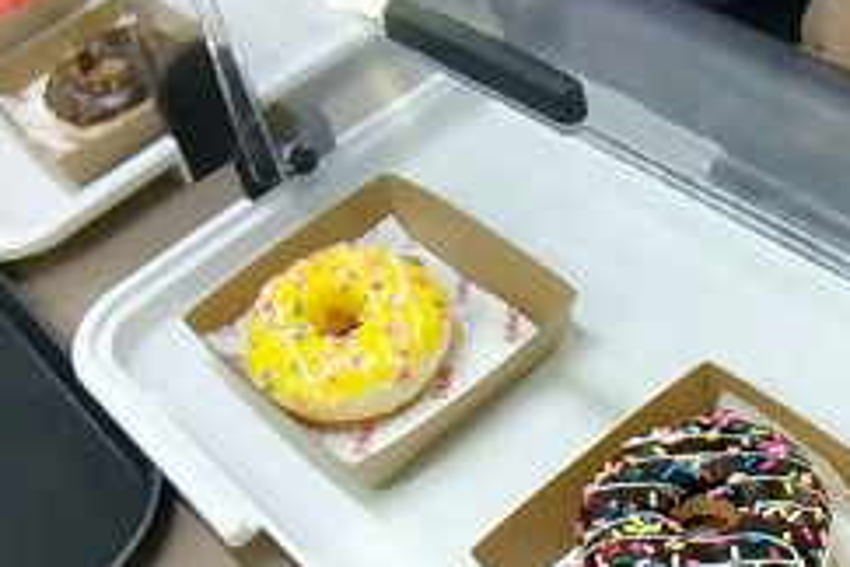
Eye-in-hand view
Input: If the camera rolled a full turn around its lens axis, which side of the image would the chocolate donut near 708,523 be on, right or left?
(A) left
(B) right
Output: (B)
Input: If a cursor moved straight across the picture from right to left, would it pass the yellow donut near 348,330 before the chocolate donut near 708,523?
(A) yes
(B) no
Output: (B)
